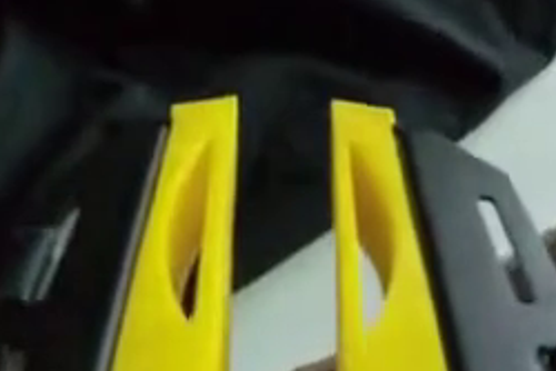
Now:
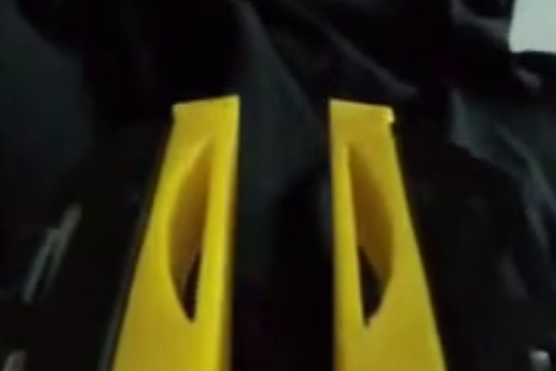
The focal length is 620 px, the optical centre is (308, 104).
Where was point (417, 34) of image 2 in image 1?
out of view
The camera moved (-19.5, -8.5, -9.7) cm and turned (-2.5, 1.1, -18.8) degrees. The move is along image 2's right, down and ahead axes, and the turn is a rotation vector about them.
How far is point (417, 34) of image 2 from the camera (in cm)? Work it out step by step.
Match in image 1: out of view, so can't triangulate
Depth by eye ≈ 35.4 cm
